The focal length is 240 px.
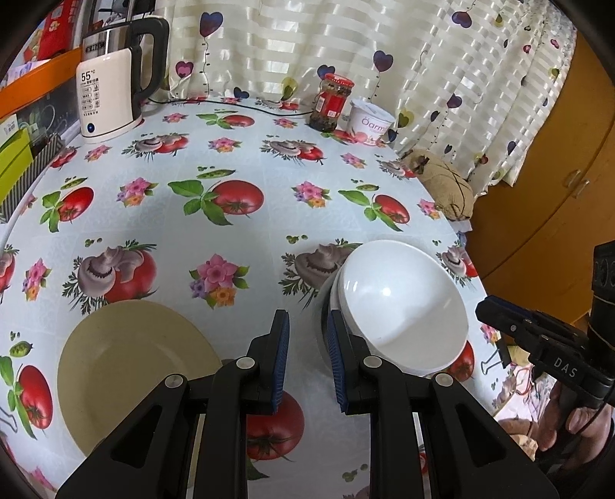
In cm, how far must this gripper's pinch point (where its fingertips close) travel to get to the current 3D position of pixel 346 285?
4.2

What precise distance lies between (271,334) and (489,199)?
1.129 m

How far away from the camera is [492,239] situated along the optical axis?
2.666ft

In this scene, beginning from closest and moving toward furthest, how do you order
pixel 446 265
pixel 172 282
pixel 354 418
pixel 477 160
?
pixel 354 418 → pixel 172 282 → pixel 446 265 → pixel 477 160

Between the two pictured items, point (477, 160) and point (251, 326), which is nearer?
point (251, 326)

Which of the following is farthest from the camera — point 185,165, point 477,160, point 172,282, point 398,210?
point 477,160

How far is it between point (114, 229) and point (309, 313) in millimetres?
241

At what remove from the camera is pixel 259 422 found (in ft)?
0.503

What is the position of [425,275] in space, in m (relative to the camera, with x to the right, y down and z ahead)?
(0.104, 0.015, 0.187)

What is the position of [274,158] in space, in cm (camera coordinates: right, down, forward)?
(-5.2, -16.3, 36.1)

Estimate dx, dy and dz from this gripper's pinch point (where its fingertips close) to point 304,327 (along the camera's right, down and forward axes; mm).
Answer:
(-1, 30, 84)

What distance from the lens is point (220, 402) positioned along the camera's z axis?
2.28 inches

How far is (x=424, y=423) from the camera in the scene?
0.059m

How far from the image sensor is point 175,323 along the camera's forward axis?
0.153m

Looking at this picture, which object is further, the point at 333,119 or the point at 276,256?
the point at 333,119

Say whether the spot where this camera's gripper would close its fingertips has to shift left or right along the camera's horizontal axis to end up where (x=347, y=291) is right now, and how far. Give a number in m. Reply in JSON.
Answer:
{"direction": "right", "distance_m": 0.029}

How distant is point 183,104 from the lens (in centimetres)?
42.4

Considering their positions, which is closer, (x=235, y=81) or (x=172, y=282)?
(x=172, y=282)

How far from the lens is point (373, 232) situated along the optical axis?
32.0cm

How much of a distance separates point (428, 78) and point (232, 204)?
0.677 meters

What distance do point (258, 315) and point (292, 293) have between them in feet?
0.137

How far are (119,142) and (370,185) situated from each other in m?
0.470

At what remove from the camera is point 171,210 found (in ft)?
0.801

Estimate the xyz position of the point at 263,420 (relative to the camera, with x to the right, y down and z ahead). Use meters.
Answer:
(-0.034, 0.131, 0.155)

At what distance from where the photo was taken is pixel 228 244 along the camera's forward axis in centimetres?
24.1

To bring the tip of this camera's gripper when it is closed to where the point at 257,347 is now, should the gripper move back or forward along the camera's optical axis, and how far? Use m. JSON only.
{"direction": "back", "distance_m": 0.039}

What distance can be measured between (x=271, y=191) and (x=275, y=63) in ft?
1.301
